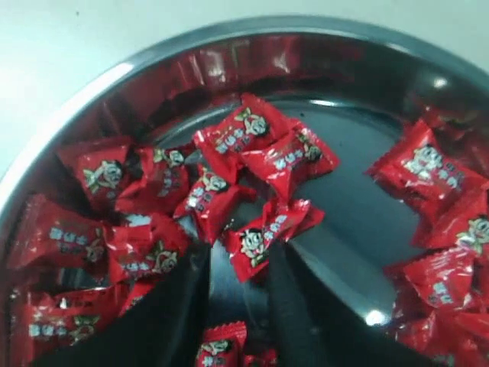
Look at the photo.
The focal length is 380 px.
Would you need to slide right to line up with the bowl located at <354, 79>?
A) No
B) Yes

B)

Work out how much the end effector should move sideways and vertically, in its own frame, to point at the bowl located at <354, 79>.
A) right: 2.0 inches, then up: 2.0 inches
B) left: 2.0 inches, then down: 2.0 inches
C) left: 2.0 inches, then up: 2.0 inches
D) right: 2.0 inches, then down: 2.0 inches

A)

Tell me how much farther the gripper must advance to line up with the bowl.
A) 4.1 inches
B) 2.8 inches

B)

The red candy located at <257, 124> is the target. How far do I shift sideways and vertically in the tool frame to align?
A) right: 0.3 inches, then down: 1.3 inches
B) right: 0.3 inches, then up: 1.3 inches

B)

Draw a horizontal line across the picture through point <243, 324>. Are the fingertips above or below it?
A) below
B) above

B)

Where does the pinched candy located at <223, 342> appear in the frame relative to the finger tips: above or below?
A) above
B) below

B)

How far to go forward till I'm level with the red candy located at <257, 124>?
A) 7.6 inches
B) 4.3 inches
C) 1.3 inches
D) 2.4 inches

D)

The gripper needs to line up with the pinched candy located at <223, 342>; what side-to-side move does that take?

left: 0.3 inches

